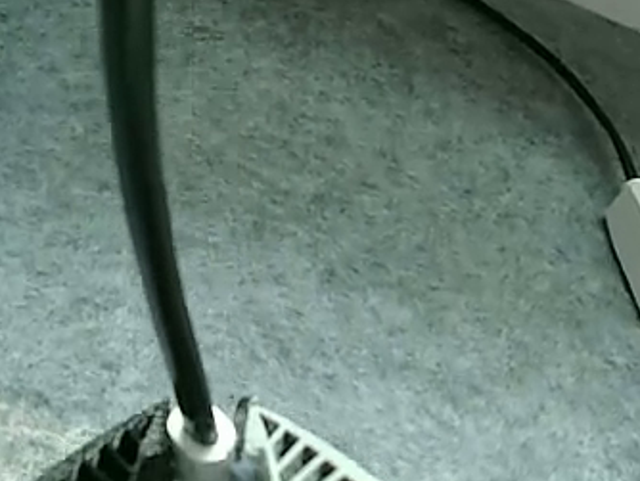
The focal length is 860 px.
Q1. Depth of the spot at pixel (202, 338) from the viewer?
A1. 233 mm.

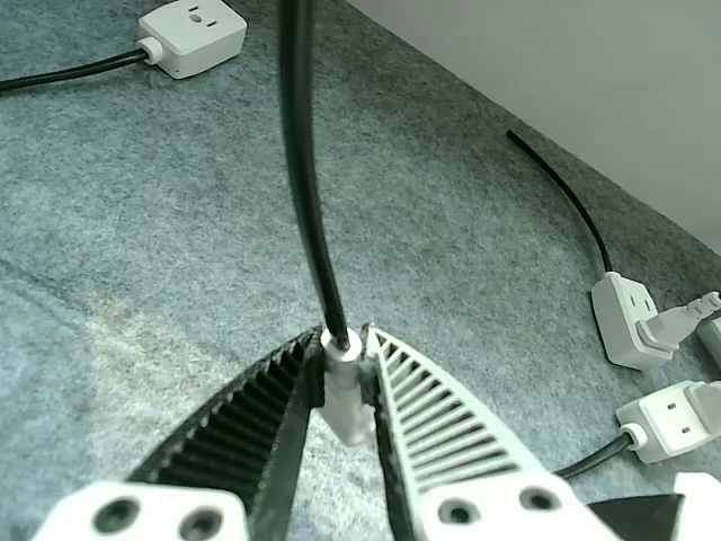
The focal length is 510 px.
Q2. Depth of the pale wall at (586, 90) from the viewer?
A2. 350 mm.

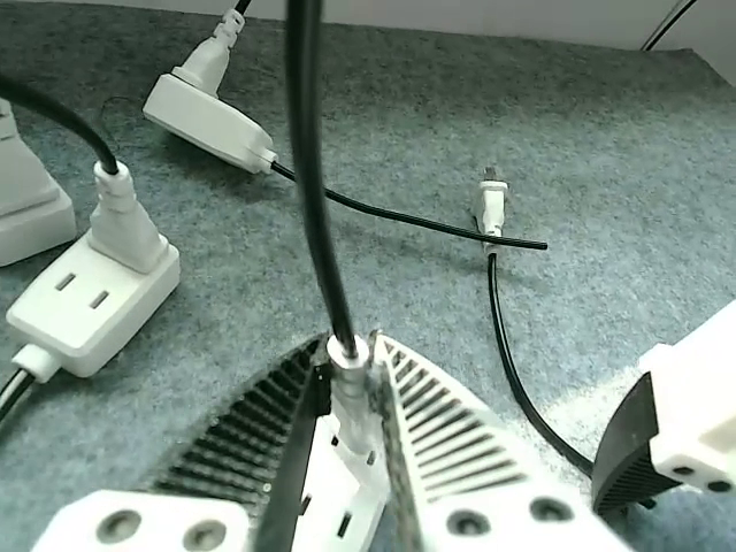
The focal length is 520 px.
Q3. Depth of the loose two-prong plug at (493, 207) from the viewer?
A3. 250 mm.

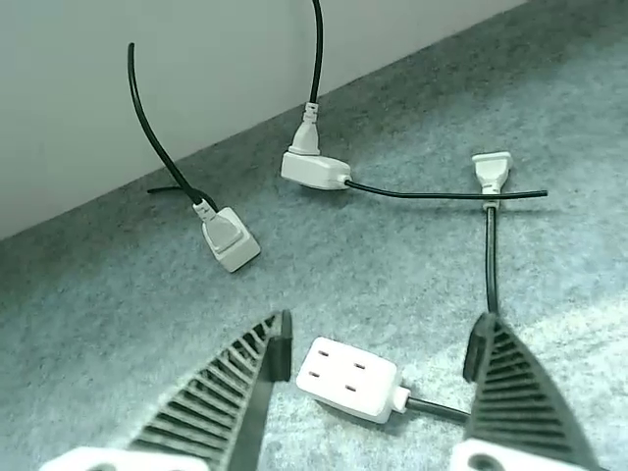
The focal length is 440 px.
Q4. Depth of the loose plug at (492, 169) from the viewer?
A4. 275 mm.

